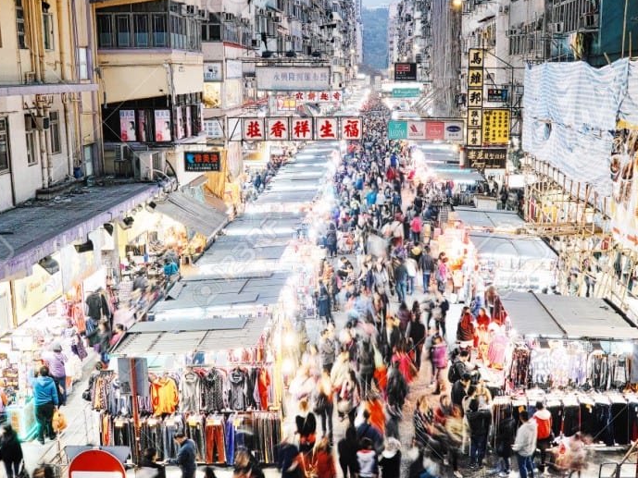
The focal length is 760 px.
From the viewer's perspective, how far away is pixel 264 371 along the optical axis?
1216 cm

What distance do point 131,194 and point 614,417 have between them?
11985 millimetres

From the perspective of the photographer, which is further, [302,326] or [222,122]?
[222,122]

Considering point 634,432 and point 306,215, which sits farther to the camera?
point 306,215

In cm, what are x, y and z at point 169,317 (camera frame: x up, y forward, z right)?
(-144, 1419, -271)

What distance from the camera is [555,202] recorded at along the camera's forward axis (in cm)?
1820

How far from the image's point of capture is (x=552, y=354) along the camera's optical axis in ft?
40.7

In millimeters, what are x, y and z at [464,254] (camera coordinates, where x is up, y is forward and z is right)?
(-452, 21677, 4170)

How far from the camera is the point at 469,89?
81.8ft

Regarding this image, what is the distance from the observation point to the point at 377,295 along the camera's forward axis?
1795 centimetres

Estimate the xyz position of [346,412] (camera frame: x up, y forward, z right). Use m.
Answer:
(-2.74, 12.03, 0.44)

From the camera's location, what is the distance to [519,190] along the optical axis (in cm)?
3108

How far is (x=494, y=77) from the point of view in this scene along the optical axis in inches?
1337

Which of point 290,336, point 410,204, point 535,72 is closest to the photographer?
point 290,336

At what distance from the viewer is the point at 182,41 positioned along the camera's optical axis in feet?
76.1

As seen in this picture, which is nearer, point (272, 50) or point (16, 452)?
point (16, 452)

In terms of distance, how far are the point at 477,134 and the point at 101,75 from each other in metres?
11.5

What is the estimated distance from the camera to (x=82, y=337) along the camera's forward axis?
1770cm

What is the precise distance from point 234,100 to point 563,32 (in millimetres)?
16319

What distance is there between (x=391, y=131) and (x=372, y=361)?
11.8m

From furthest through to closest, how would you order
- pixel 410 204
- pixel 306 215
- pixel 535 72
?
pixel 410 204
pixel 306 215
pixel 535 72

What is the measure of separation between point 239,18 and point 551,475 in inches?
1026

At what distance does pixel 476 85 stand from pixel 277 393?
1564 centimetres
